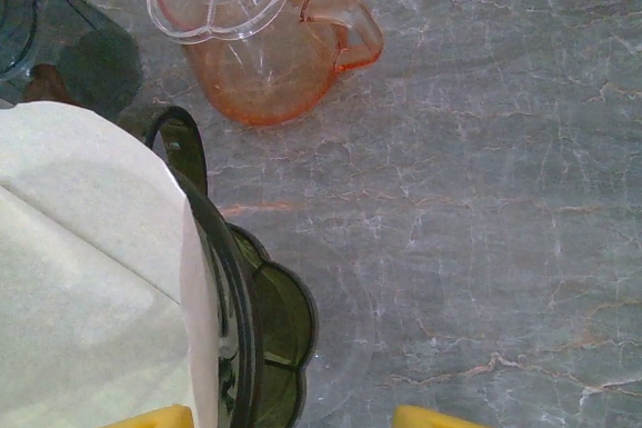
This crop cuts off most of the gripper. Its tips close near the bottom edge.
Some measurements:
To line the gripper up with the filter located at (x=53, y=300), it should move 7 cm to the left and 1 cm up.
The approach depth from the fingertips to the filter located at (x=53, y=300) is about 3 cm.
